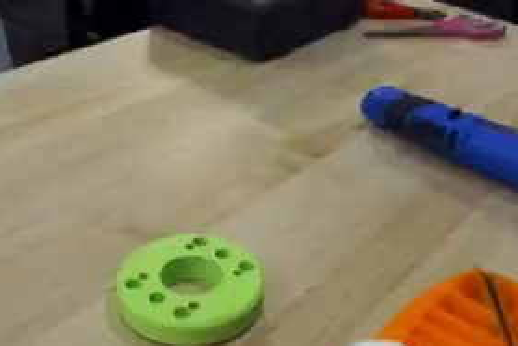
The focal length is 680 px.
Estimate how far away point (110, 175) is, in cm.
52.6
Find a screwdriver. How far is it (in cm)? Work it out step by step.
Position in the image: (483, 146)
Endpoints: (470, 168), (487, 119)
Size in pixels = √((487 - 470)² + (168 - 119)²) = 52 px
Actual size ≈ 4.4 cm
Distance from the camera = focal length × actual size / size in pixels = 680 × 4.4 / 52 = 57.5 cm
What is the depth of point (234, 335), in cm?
39.9
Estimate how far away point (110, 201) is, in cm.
49.9
